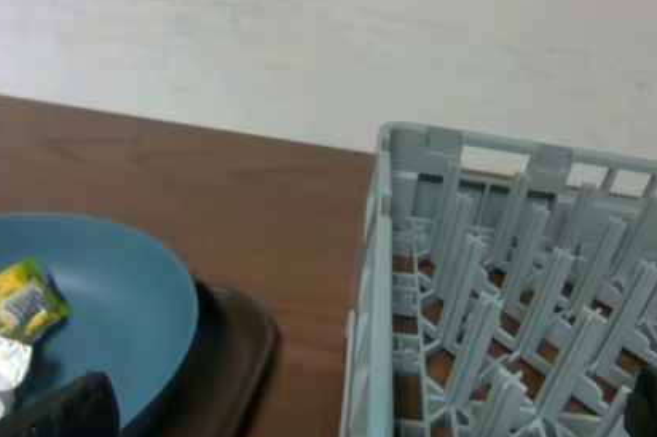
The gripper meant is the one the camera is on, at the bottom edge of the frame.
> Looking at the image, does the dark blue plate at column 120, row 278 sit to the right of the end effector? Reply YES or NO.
NO
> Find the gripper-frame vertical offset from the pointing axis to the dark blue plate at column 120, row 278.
9.5 centimetres down
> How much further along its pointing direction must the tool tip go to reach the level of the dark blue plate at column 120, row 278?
~21.3 centimetres
